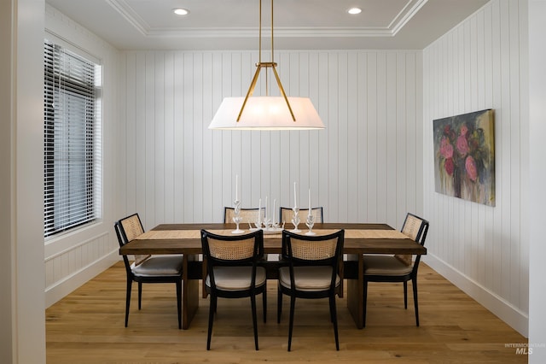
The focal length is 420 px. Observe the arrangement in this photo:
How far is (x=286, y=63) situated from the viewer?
532 centimetres

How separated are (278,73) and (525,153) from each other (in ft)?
10.2

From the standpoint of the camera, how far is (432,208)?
5078mm

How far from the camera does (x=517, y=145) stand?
3.19 meters

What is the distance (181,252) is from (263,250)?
0.60 meters

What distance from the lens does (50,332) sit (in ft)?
10.5

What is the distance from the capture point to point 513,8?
10.6 feet

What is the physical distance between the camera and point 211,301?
9.76 feet

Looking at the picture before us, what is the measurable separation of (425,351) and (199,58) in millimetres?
4160

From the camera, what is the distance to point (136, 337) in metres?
3.12

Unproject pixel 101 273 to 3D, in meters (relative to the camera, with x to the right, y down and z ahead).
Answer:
(-1.98, 1.06, 4.84)

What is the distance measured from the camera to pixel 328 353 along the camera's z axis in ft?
9.36

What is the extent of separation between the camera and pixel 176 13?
13.7 feet

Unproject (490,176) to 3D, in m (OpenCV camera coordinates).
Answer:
(1.84, -0.05, 3.54)

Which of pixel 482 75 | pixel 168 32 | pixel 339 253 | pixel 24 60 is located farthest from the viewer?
pixel 168 32

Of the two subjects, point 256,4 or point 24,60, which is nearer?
point 24,60

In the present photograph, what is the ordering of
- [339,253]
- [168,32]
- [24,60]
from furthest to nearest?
[168,32] → [339,253] → [24,60]

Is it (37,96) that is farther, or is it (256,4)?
(256,4)

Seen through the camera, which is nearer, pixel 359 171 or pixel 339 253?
pixel 339 253

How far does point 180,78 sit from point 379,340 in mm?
3883

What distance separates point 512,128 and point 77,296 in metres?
4.12

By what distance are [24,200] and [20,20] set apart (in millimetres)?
754

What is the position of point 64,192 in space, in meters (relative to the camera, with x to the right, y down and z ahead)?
(-2.06, 0.11, 4.14)
